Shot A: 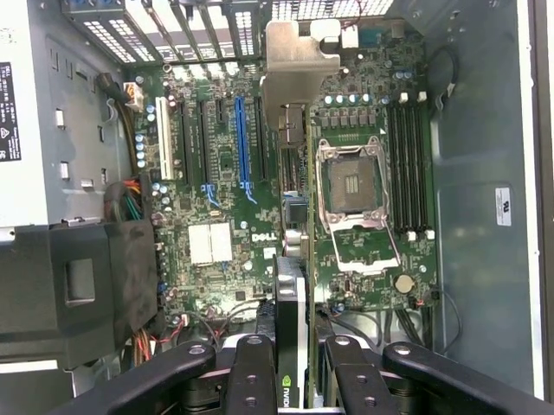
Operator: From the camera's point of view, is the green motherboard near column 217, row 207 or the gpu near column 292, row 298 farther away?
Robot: green motherboard
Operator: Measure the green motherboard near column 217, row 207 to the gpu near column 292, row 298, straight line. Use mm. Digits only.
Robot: 254
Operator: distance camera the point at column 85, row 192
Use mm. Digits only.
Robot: 275
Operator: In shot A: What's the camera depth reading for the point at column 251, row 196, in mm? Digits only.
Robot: 372
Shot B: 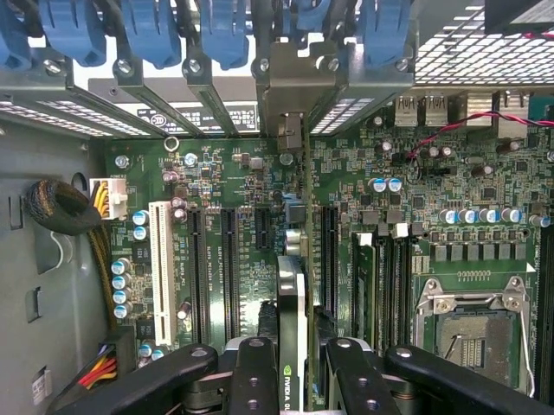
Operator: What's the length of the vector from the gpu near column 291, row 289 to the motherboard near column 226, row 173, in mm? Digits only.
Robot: 95
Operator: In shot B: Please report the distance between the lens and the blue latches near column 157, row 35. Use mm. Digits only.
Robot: 86
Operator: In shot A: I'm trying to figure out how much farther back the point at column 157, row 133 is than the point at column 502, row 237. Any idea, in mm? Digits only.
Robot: 99
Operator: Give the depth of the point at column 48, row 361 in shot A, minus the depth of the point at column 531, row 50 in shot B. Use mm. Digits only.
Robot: 109
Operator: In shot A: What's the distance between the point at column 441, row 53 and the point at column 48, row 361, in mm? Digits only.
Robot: 431
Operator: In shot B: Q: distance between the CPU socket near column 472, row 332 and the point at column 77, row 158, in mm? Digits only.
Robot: 264
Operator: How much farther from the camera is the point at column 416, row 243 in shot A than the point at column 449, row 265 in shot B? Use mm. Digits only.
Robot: 160
